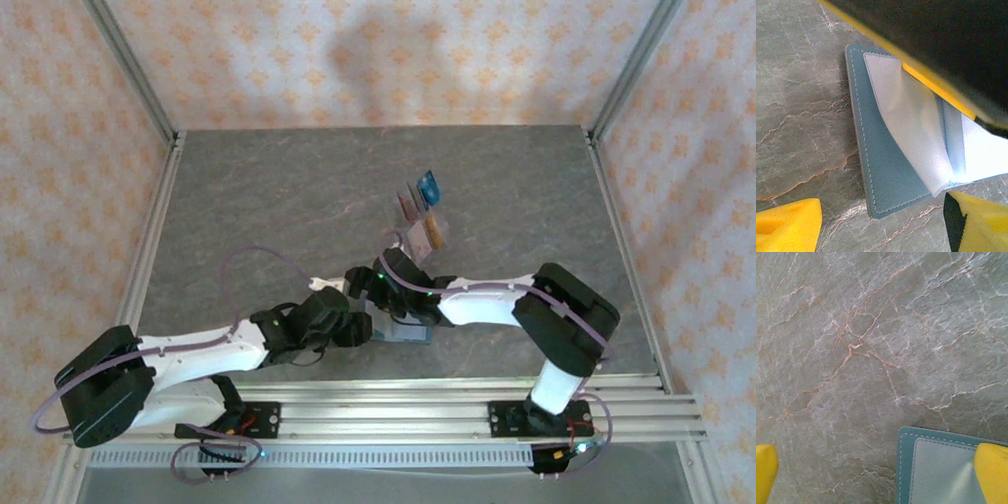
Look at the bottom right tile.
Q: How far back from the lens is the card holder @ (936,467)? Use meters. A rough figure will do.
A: 0.11 meters
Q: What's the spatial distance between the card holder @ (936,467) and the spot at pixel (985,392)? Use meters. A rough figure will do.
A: 0.05 meters
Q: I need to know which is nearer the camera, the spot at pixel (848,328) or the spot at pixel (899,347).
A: the spot at pixel (899,347)
